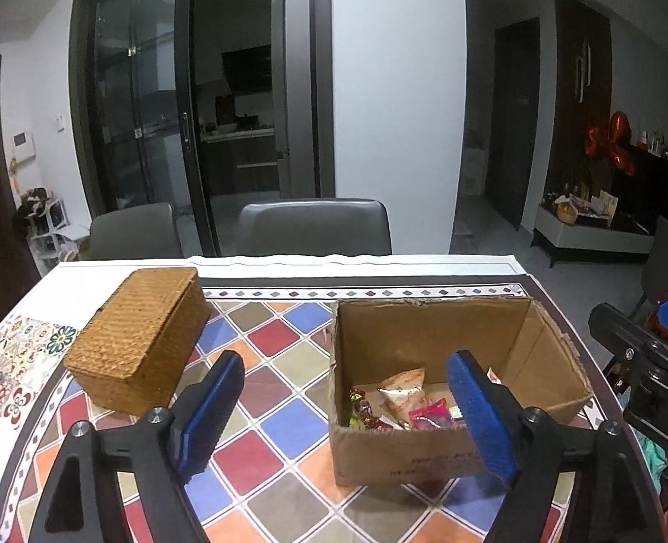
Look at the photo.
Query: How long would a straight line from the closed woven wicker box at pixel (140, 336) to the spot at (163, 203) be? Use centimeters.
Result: 59.0 cm.
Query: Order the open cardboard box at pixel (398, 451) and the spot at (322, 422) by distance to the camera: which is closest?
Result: The open cardboard box at pixel (398, 451).
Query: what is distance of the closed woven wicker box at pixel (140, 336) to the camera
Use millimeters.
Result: 341 mm.
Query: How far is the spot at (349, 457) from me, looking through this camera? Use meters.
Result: 0.208 m.
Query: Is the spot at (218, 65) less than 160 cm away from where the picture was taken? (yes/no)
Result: No.
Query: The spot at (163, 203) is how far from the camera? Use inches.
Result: 31.1 in.
